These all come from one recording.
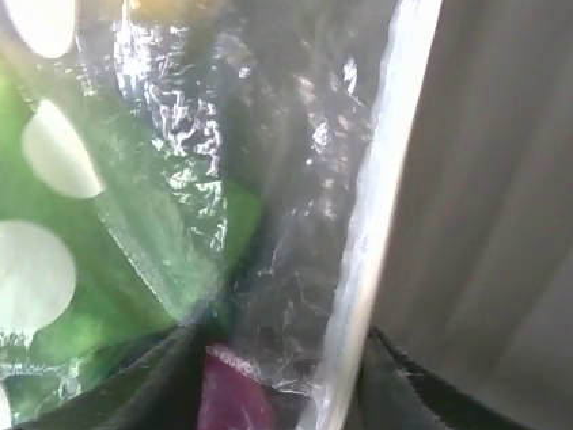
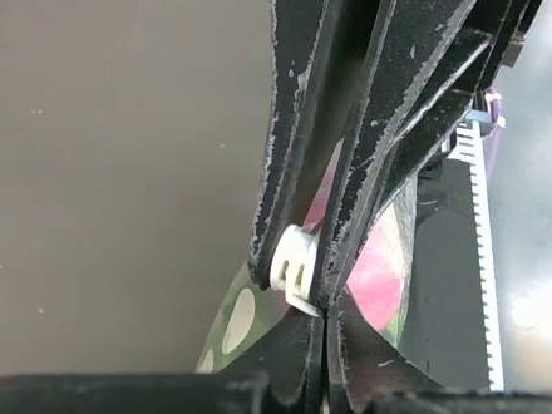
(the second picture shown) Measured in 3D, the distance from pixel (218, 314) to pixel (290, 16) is 299 millimeters.
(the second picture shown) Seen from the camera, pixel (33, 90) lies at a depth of 436 millimeters.
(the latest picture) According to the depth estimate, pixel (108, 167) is 417 millimeters from the camera.
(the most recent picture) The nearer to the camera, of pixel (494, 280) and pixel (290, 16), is pixel (290, 16).
